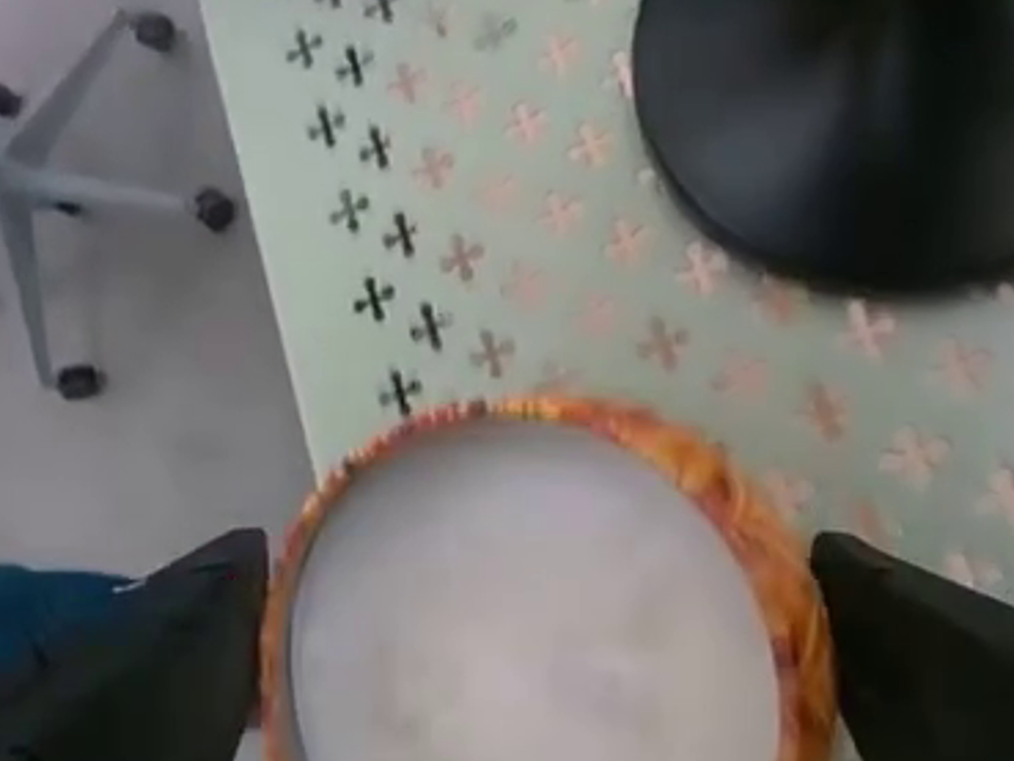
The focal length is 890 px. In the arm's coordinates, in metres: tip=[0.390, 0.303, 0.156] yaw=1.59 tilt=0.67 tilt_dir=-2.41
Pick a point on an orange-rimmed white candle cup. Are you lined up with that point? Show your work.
Orange-rimmed white candle cup: at (526, 649)
Going straight down, the gripper lands at: (547, 570)
Error right in the image: about 0.009 m, after correcting for the viewing angle (in raw pixels, the point is left of the landing spot)
Error up in the image: about -0.006 m
Image right, in the arm's axes = (cos(yaw), sin(yaw)) = (cos(1.59), sin(1.59)) = (-0.019, 1.000)
Image up, in the arm's axes = (-sin(yaw), cos(yaw)) = (-1.000, -0.019)
Move = error right * image right + error up * image up = 0.009 * (-0.019, 1.000) + (-0.006) * (-1.000, -0.019) = (0.006, 0.009) m
Target = tip + move = (0.390, 0.303) + (0.006, 0.009) = (0.396, 0.312) m
Distance to move = sqrt(0.006^2 + 0.009^2) = 0.011 m
Lined up (within 0.02 m)? 0.011 < 0.02, so yes
